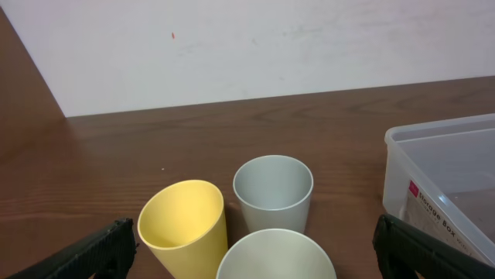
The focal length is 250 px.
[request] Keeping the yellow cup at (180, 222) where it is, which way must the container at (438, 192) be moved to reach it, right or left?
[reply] Left
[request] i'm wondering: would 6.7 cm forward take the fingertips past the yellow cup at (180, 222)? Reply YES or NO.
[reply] NO
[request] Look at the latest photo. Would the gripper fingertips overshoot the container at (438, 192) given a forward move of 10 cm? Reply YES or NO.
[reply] YES
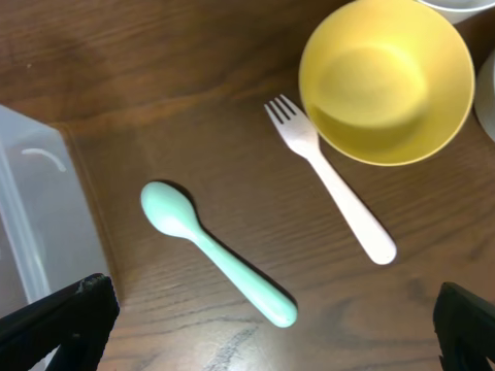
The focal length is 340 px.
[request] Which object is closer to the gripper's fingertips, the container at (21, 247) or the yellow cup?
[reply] The container
